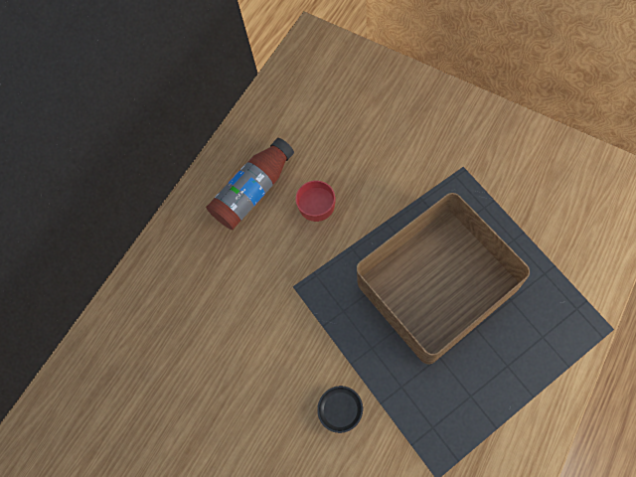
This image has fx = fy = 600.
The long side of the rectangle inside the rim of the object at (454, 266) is 156 millimetres.
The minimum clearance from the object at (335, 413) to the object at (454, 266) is 83 millimetres.
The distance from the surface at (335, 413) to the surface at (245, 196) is 287 millimetres.
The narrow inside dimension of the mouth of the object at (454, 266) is 136 millimetres.
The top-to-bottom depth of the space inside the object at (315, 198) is 16 millimetres.
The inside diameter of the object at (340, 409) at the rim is 48 millimetres.
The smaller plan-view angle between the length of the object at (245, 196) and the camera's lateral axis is 52°.
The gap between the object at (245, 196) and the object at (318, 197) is 32 millimetres.
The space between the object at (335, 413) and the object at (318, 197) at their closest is 212 millimetres.
